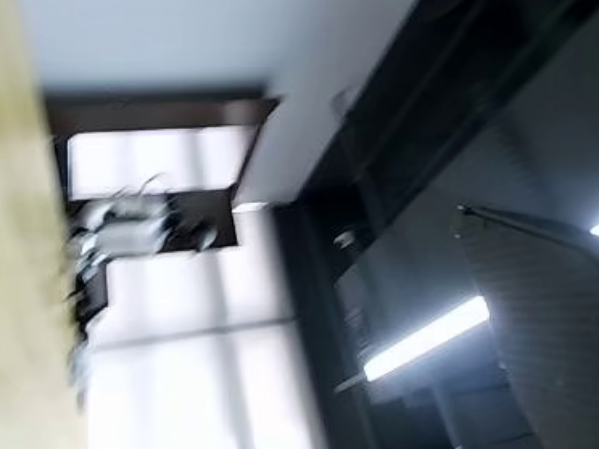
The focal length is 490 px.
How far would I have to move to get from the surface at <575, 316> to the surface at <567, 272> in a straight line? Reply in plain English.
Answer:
Roughly 0.2 inches.
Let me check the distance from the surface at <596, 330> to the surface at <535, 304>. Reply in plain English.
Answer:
That's roughly 0.5 inches.
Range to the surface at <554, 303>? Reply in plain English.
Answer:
The surface at <554, 303> sits about 3.0 inches away.
